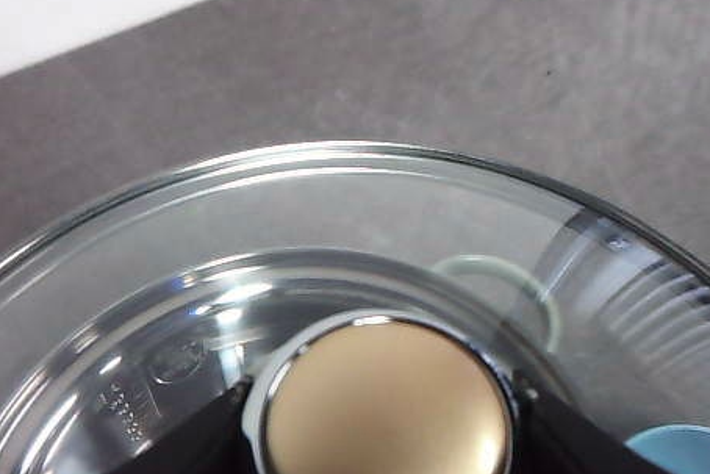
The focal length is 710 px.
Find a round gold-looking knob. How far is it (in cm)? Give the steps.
Location: (388, 423)
Endpoints: (265, 438), (509, 438)
Apparent size = 509 - 265 = 244 px
Actual size ~ 3.5 cm
Distance from the camera = focal length * actual size / apparent size = 710 * 3.5 / 244 = 10.2 cm
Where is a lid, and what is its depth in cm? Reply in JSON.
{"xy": [164, 294], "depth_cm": 17.7}
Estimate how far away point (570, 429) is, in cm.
10.5
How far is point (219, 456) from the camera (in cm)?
10.1
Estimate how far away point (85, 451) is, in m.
0.161
